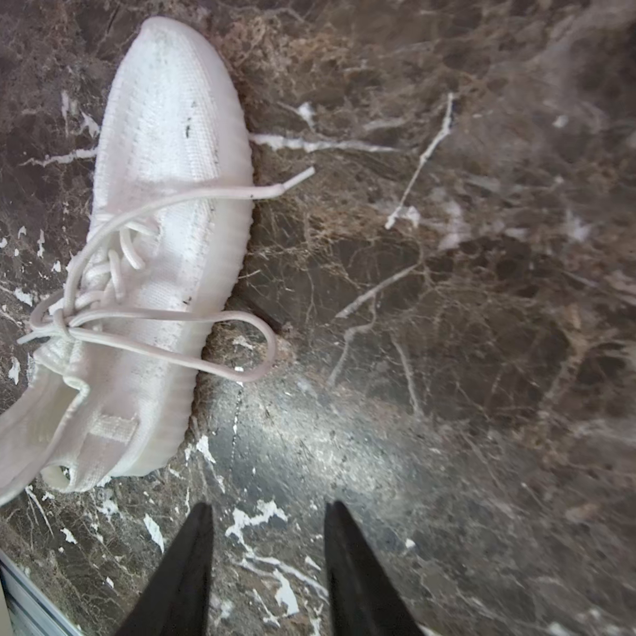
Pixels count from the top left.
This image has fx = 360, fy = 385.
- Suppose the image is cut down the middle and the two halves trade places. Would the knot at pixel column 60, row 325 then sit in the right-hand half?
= yes
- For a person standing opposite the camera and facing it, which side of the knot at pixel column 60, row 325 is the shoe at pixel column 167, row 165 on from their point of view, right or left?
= left
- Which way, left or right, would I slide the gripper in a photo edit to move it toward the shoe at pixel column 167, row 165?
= left
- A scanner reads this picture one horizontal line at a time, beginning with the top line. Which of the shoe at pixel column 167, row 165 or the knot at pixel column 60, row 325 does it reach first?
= the shoe
